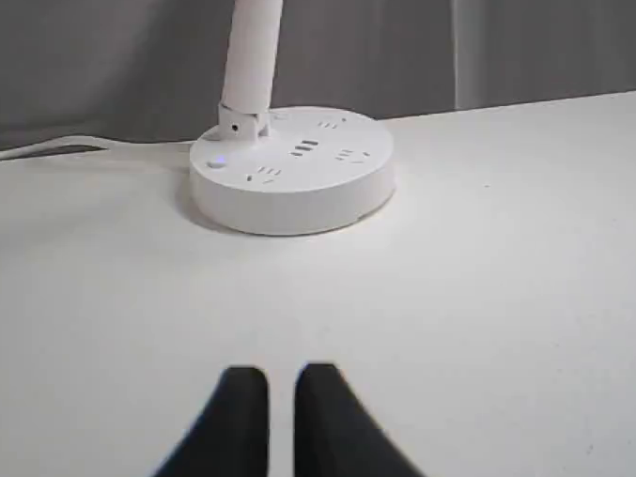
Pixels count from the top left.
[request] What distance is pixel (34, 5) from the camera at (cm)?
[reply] 117.5 centimeters
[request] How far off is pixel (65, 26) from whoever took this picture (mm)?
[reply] 1194 millimeters
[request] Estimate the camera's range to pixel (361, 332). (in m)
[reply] 0.455 meters
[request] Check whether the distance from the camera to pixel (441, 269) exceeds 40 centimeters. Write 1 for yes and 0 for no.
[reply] 1
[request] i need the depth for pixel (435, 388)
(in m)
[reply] 0.416 meters
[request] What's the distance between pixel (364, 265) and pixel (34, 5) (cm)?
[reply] 86.0 centimeters
